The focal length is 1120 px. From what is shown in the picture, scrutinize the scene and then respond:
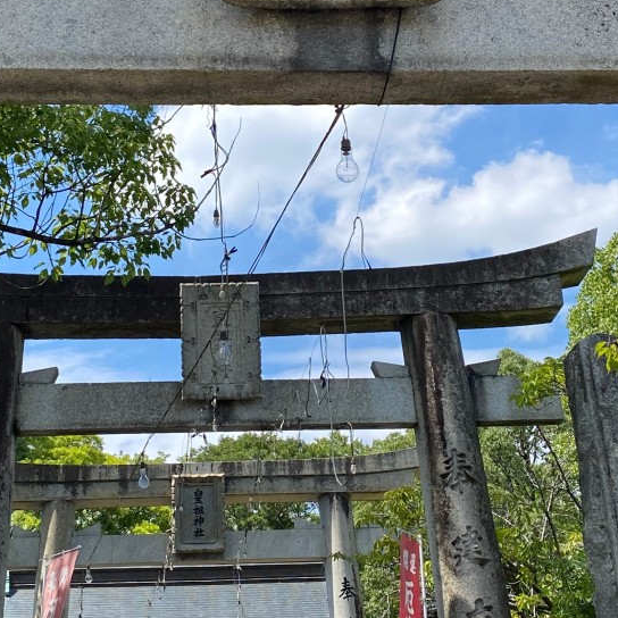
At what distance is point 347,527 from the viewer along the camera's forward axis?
1556 centimetres

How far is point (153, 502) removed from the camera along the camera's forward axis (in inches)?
574

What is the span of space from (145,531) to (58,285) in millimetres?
16468

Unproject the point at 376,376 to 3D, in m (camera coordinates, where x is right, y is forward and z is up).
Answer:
(0.67, 11.40, -0.67)

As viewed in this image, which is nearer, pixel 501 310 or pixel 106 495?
pixel 501 310

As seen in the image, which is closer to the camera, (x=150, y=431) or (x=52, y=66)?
(x=52, y=66)

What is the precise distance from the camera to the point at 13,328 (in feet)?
34.4

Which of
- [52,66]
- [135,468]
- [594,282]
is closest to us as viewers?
[52,66]

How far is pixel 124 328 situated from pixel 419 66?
7138 millimetres

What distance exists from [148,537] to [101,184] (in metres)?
9.22

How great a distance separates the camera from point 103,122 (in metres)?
8.37

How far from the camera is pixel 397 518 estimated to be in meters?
15.0

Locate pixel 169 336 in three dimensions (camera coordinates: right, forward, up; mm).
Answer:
(-1409, 11326, -279)

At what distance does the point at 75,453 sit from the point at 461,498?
17827mm

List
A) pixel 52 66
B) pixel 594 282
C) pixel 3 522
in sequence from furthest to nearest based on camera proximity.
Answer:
pixel 594 282, pixel 3 522, pixel 52 66

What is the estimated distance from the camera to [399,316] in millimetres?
11220

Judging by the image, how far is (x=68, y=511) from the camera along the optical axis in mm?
14178

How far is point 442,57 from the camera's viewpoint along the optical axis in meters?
4.34

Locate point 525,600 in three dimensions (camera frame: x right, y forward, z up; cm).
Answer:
(267, 1436, -359)

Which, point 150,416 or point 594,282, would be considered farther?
point 594,282

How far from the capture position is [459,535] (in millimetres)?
10372

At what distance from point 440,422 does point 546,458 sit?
1084 cm

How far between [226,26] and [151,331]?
7.08 meters
